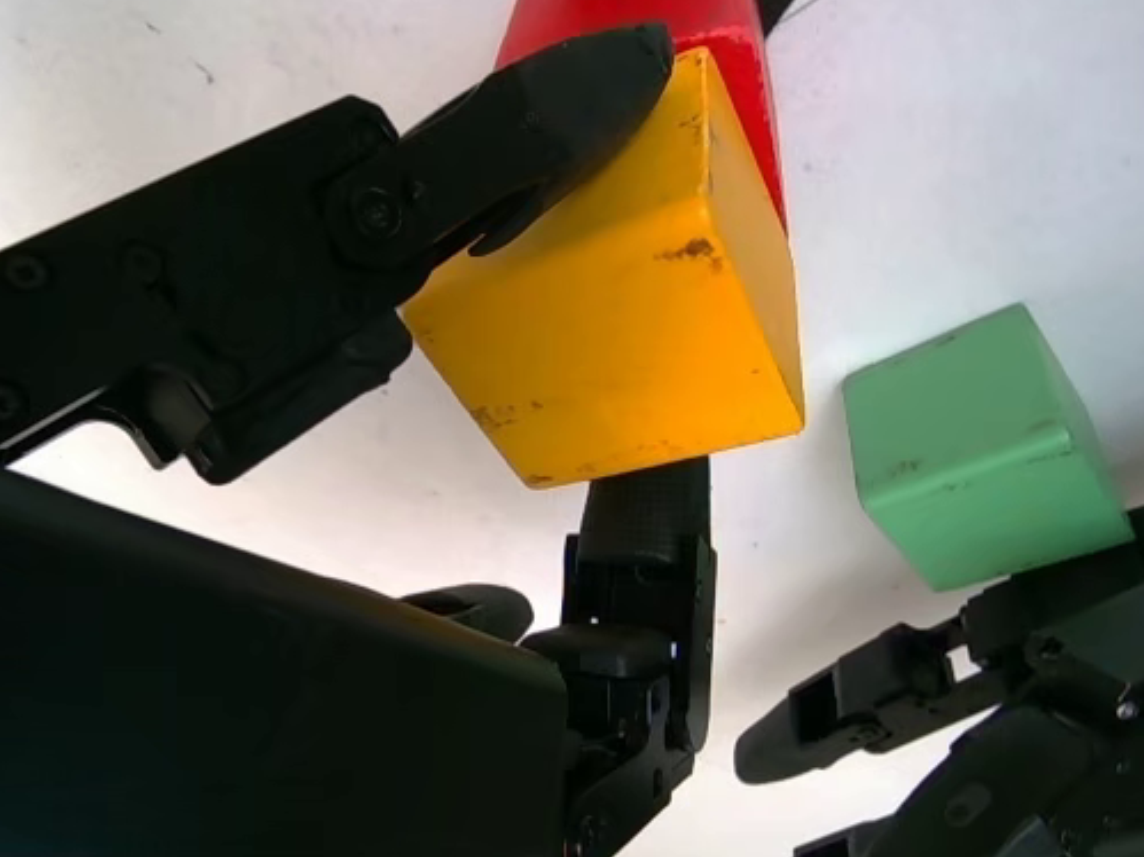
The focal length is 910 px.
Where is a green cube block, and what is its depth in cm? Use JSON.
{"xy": [975, 452], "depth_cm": 21.3}
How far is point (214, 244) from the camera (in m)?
0.083
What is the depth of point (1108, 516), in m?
0.216
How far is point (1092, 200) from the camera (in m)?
0.207
